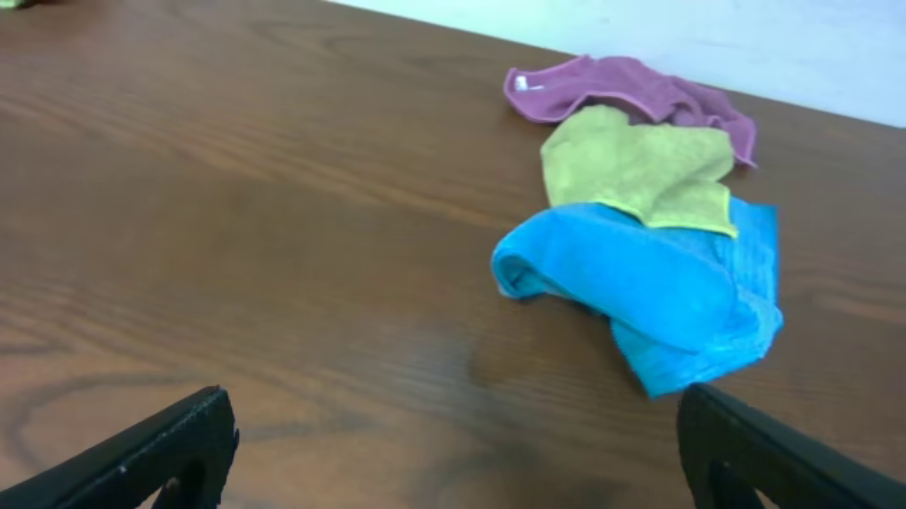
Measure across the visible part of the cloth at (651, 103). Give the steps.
Actual span ~ 28.0 cm
Edge pixels: (509, 74), (753, 124)
Span in the image = sqrt((753 - 509)**2 + (124 - 74)**2) = 249 px
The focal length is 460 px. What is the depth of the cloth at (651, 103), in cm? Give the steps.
Depth = focal length * actual span / span in the image = 460 * 28.0 / 249 = 51.7 cm
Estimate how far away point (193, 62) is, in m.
0.490
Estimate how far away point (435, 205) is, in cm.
40.4
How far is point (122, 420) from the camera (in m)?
0.264
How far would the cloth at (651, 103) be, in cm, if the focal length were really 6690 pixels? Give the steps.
Depth = focal length * actual span / span in the image = 6690 * 28.0 / 249 = 752.3 cm
